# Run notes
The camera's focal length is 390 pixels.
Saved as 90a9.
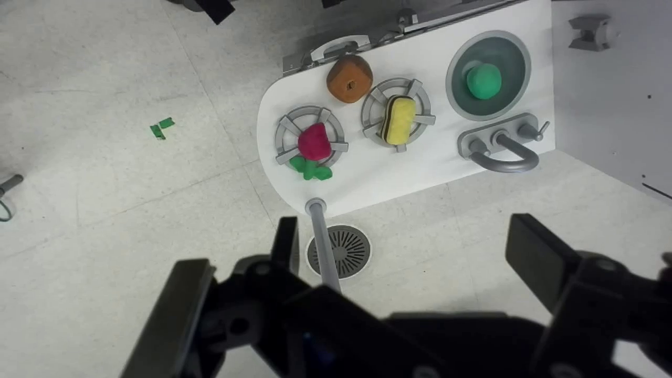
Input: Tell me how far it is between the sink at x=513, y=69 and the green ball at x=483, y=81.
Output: Somewhere around 6 centimetres.
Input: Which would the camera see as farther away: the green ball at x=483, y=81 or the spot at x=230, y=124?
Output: It's the spot at x=230, y=124.
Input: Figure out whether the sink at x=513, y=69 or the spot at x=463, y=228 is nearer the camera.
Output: Looks like the sink at x=513, y=69.
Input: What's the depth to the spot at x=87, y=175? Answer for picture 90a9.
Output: Roughly 116 centimetres from the viewpoint.
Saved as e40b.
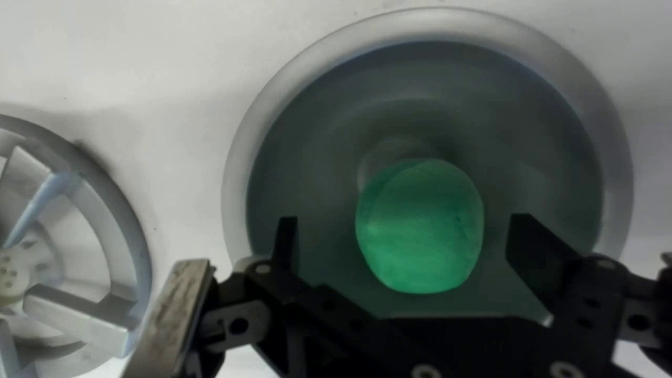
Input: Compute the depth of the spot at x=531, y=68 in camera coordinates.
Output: Looks like 14 centimetres.
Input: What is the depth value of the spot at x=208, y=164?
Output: Approximately 16 centimetres.
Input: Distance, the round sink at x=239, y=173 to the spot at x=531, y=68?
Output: 12 centimetres or so.
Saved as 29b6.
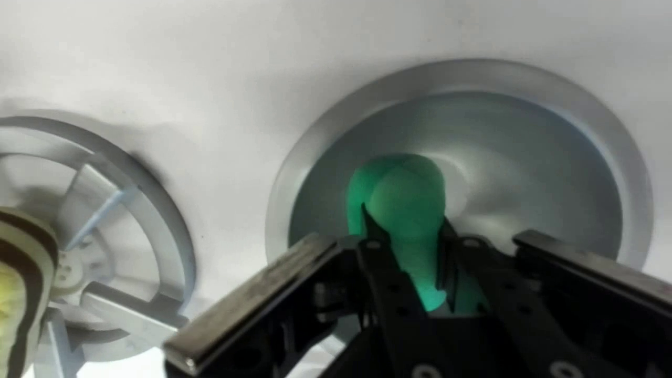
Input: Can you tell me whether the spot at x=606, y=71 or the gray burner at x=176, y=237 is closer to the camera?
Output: It's the spot at x=606, y=71.
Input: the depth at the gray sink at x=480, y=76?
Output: 15 centimetres, roughly.
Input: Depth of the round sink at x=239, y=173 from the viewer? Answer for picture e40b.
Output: Estimated at 16 centimetres.
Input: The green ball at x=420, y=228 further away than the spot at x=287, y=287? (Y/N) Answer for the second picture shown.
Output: Y
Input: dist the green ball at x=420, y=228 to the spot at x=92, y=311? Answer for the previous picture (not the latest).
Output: Roughly 14 centimetres.
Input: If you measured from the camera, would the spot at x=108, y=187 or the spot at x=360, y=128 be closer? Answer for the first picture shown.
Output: The spot at x=360, y=128 is closest.
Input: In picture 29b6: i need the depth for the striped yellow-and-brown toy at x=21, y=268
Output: Approximately 14 centimetres.
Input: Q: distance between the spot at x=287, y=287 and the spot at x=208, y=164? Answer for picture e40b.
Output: Just about 8 centimetres.
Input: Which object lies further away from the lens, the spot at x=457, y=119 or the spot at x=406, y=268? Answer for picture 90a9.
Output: I'd go with the spot at x=406, y=268.
